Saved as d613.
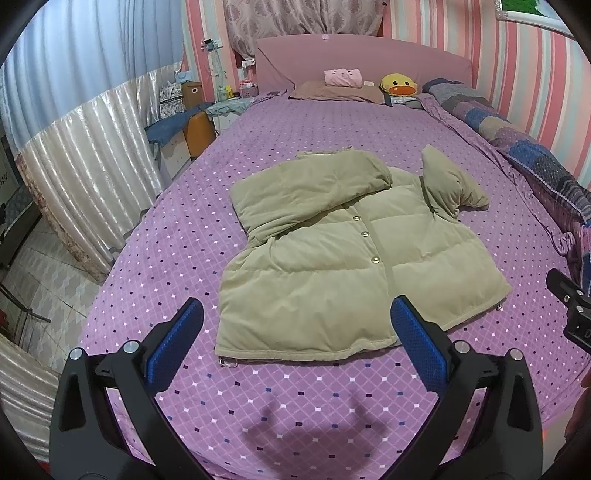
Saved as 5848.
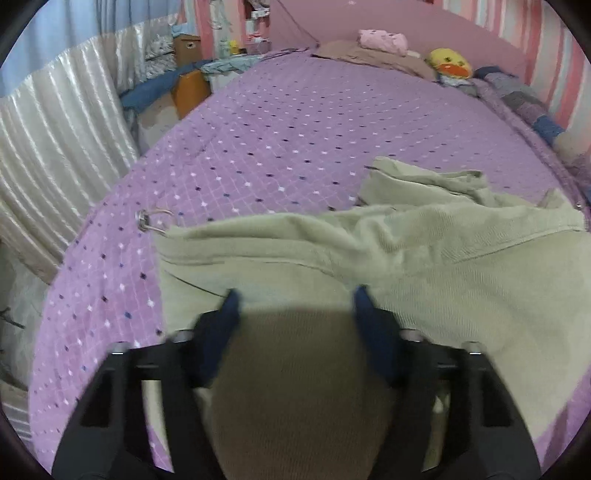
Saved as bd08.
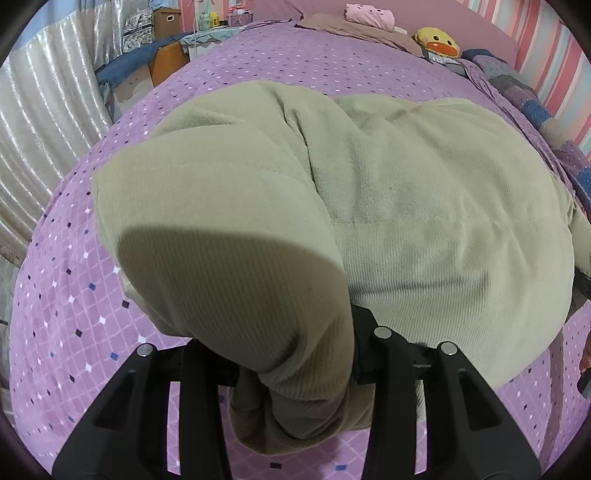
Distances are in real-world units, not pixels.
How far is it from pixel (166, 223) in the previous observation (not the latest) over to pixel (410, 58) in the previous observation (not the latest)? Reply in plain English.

The estimated distance from pixel (410, 58) in the previous observation (not the latest) to pixel (166, 223) in the previous observation (not the latest) is 150.6 centimeters.

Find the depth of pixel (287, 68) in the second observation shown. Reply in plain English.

Pixel (287, 68) in the second observation shown appears at a camera distance of 75.1 centimeters.

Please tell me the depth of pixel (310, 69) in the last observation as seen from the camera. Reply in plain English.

From the lens, pixel (310, 69) in the last observation is about 43.5 centimeters away.

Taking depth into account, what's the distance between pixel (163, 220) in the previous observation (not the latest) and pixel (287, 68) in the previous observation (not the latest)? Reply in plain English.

A string stretched from pixel (163, 220) in the previous observation (not the latest) to pixel (287, 68) in the previous observation (not the latest) would measure 83.4 centimeters.

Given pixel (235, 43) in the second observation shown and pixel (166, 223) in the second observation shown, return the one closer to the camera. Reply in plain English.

Depth-wise, of pixel (235, 43) in the second observation shown and pixel (166, 223) in the second observation shown, the nearer is pixel (166, 223) in the second observation shown.

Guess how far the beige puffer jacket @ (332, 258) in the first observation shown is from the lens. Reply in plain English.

Judging by eye, the beige puffer jacket @ (332, 258) in the first observation shown is 40.7 centimeters from the camera.

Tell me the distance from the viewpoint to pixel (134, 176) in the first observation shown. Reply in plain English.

The range from the camera to pixel (134, 176) in the first observation shown is 124.2 centimeters.

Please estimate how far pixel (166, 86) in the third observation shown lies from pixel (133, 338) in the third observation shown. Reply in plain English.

The distance separating pixel (166, 86) in the third observation shown and pixel (133, 338) in the third observation shown is roughly 53.9 centimeters.

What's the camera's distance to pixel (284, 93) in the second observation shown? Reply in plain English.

The distance from the camera to pixel (284, 93) in the second observation shown comes out to 54.3 centimeters.

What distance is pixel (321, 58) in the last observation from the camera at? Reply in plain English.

The camera sees pixel (321, 58) in the last observation at a depth of 49.6 centimeters.

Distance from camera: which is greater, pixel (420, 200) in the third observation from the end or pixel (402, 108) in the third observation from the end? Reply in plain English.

Checking pixel (420, 200) in the third observation from the end against pixel (402, 108) in the third observation from the end, the farther from the camera turns out to be pixel (402, 108) in the third observation from the end.

